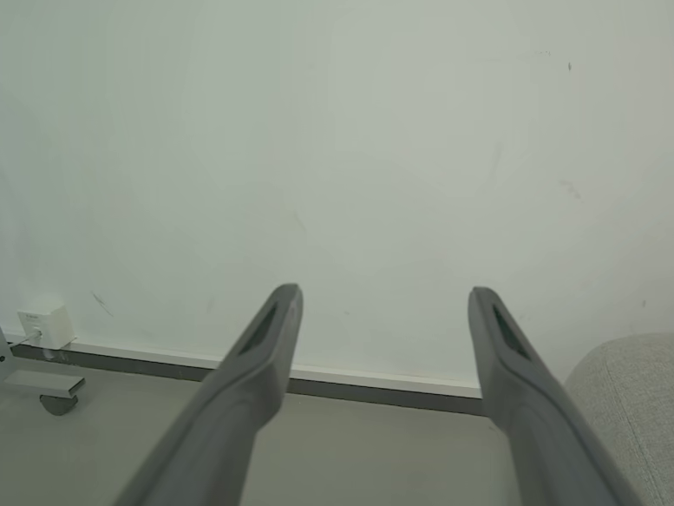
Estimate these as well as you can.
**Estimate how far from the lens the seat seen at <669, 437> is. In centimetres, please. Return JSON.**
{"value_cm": 27.8}

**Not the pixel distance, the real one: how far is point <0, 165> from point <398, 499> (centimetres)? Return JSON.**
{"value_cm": 96.8}

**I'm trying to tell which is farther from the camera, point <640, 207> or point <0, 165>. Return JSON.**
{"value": "point <0, 165>"}

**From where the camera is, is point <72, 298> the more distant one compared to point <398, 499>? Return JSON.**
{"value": true}

